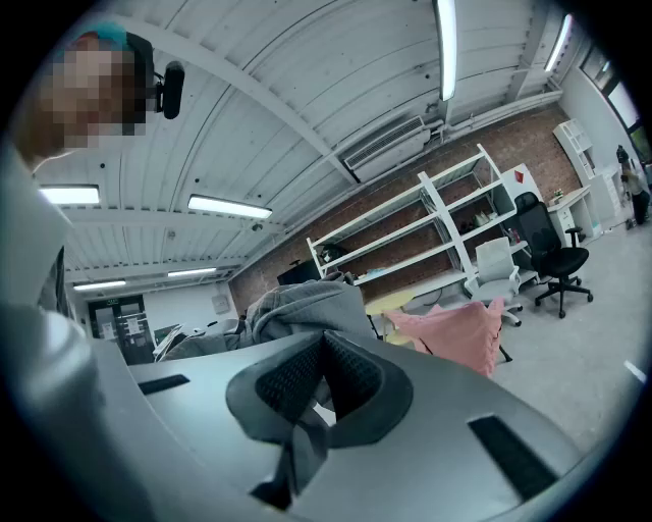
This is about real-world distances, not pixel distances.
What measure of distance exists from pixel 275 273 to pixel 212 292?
10.520ft

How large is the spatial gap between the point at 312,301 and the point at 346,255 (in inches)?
89.12

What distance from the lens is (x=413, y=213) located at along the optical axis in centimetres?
244.7

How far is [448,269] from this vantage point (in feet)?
7.169

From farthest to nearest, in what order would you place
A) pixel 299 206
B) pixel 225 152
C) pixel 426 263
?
pixel 299 206 → pixel 426 263 → pixel 225 152

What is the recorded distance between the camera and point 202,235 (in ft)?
8.965

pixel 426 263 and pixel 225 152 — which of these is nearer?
pixel 225 152

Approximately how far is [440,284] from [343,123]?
2.498 meters

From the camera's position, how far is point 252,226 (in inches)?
105.76

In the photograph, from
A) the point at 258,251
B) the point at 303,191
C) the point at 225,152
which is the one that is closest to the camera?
the point at 225,152

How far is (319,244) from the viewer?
8.784ft

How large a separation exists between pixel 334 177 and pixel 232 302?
5.917 meters

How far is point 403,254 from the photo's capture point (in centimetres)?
258.2

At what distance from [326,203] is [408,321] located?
2817 millimetres

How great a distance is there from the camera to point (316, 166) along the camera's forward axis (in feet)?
6.516

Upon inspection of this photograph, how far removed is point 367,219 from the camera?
2.473 meters

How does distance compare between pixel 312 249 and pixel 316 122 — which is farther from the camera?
pixel 312 249

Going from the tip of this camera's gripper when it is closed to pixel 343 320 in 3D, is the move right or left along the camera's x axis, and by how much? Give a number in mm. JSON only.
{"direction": "right", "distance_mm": 24}

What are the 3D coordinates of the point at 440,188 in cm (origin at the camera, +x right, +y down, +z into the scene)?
(194.0, -121.5, 214.6)

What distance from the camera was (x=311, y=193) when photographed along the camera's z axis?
9.886 feet

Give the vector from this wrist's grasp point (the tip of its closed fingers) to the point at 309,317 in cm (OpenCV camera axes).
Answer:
(-0.9, 0.0, 2.7)

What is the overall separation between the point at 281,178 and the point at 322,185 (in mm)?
898

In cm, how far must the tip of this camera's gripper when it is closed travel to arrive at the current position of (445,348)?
91.9

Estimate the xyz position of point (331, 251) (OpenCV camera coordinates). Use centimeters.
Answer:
(7.6, -13.1, 253.7)

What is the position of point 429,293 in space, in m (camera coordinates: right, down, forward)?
(1.757, 0.583, 2.333)

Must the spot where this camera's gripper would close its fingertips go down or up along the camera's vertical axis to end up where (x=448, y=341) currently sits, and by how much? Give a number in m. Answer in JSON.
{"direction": "down", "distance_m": 0.366}

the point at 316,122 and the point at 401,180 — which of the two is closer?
the point at 316,122
